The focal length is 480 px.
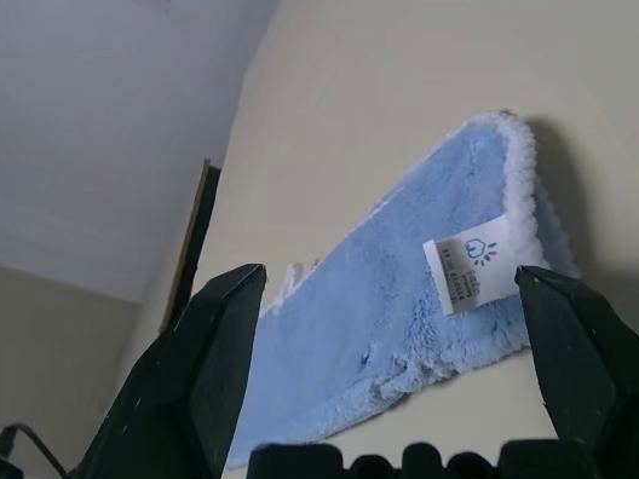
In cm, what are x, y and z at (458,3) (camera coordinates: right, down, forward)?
(7.9, -13.5, 26.8)

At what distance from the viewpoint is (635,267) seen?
123 millimetres

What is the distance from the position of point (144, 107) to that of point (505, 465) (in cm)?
157.8

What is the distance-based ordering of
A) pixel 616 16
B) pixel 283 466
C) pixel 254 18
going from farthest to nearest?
pixel 254 18, pixel 616 16, pixel 283 466

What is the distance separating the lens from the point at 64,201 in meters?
1.736

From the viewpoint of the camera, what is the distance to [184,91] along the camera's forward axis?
56.40 inches

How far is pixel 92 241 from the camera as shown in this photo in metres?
1.872

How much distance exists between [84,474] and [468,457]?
5.3cm

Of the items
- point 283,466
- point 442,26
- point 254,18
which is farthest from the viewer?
point 254,18

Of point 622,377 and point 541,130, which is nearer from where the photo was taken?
point 622,377

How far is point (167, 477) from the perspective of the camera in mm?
78

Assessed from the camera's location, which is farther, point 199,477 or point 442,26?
point 442,26

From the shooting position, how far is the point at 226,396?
97 millimetres

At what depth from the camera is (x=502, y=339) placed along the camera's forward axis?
0.481ft

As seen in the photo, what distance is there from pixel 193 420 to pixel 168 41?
4.674 ft

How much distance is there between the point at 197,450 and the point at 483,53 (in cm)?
21.5

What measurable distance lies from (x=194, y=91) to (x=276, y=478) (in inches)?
58.83

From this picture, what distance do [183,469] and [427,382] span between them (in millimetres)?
115

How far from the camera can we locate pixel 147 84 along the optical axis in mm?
1419

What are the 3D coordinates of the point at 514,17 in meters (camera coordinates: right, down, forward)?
(0.089, -0.101, 0.211)

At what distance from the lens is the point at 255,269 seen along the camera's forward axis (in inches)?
4.98

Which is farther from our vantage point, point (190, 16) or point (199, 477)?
point (190, 16)

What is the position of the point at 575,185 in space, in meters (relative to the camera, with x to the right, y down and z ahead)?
(0.083, -0.017, 0.151)
